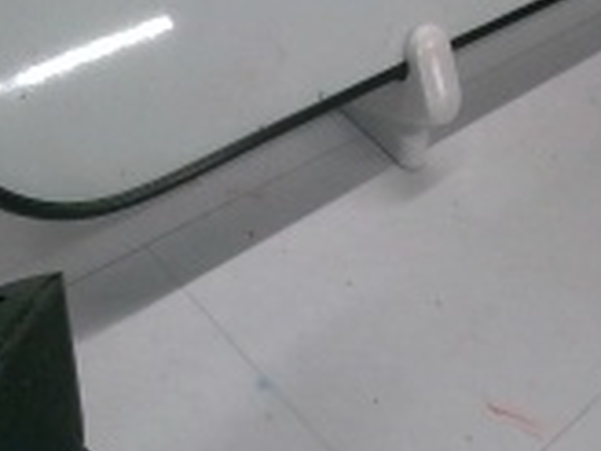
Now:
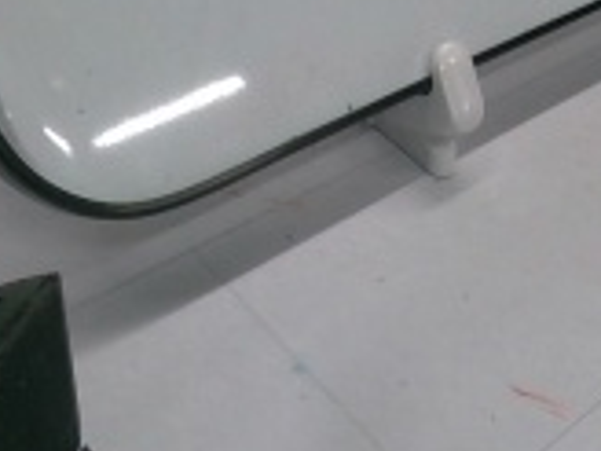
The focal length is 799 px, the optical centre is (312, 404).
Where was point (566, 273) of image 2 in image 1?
[539, 278]
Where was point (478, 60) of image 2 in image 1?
[454, 45]
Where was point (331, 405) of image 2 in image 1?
[299, 425]
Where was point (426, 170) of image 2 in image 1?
[396, 161]
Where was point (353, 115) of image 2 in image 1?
[324, 104]
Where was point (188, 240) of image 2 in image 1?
[140, 235]
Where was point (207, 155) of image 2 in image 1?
[166, 149]
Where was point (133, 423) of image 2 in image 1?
hidden
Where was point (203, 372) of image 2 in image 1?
[159, 388]
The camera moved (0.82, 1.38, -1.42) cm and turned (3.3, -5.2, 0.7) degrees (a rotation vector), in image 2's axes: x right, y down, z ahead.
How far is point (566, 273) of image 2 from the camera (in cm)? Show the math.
Match in image 1: (539, 278)
Lens distortion: small
Corrected for the turn = (539, 278) rotated by (-3.3, 5.2, -0.7) degrees = (616, 318)
Parallax in x = 616 - 566 = 50 px
Pixels from centre = 616 - 312 = 304 px
Depth = (focal length * move right - pixels from centre * move ahead) / parallax = (799 * 0.82 - 304 * (-1.42)) / 50 = (655.18 - (-431.68)) / 50 = 1086.86 / 50 = 21.7 cm
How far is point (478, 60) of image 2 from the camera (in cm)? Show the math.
Match in image 1: (454, 45)
Lens distortion: small
Corrected for the turn = (454, 45) rotated by (-3.3, 5.2, -0.7) degrees = (522, 90)
Parallax in x = 522 - 478 = 44 px
Pixels from centre = 522 - 312 = 210 px
Depth = (focal length * move right - pixels from centre * move ahead) / parallax = (799 * 0.82 - 210 * (-1.42)) / 44 = (655.18 - (-298.2)) / 44 = 953.38 / 44 = 21.7 cm
